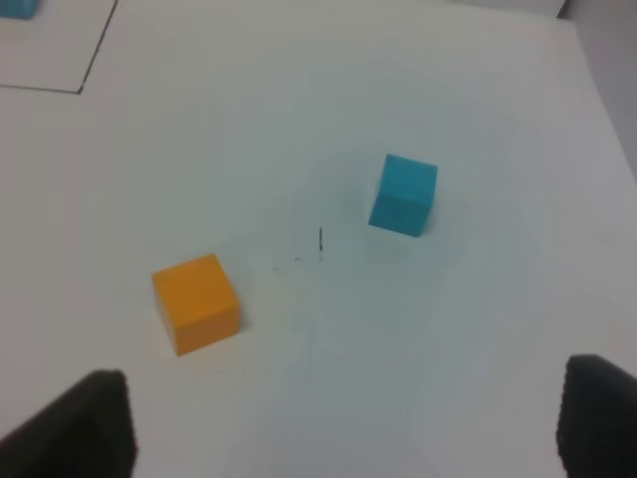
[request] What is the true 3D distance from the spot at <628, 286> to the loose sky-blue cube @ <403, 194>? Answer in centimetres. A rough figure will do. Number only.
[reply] 19
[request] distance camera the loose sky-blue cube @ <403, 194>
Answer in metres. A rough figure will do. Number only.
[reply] 0.43
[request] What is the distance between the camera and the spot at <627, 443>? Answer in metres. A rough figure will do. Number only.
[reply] 0.10
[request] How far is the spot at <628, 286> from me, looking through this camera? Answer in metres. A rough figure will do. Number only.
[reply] 0.46
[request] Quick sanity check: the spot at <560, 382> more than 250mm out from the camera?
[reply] yes
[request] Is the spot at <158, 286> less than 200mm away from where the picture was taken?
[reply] no
